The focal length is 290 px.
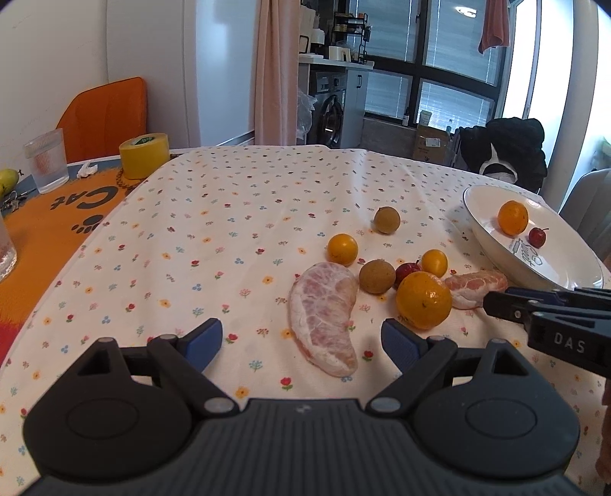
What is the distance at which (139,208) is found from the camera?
268 mm

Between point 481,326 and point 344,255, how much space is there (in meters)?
0.124

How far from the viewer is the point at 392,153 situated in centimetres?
254.1

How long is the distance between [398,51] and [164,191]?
274.9cm

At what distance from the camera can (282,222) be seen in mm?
272

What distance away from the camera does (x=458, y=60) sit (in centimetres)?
181.9

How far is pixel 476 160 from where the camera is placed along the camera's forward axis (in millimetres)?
973

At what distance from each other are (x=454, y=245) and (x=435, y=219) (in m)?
0.046

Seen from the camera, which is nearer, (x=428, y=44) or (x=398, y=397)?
(x=398, y=397)

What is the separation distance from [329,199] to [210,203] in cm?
13.1

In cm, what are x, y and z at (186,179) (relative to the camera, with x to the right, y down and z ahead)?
(-14.9, -9.7, 33.3)

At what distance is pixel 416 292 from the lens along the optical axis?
0.560ft

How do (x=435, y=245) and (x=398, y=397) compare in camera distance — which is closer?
(x=398, y=397)

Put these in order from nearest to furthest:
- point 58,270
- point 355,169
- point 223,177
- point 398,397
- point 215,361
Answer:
point 398,397, point 215,361, point 58,270, point 223,177, point 355,169

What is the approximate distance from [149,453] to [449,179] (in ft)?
1.599

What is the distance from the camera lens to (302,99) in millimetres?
1271

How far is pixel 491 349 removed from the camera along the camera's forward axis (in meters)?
0.077

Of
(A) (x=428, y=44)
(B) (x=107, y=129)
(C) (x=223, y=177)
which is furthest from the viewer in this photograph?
(A) (x=428, y=44)

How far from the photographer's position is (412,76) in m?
2.124

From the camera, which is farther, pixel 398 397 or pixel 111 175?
pixel 111 175

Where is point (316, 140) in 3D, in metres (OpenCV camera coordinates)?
(0.082, -0.691, 1.628)

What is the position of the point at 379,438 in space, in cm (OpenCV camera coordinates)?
(1.6, 3.7, 4.7)

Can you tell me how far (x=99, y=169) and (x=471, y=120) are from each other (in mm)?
2833
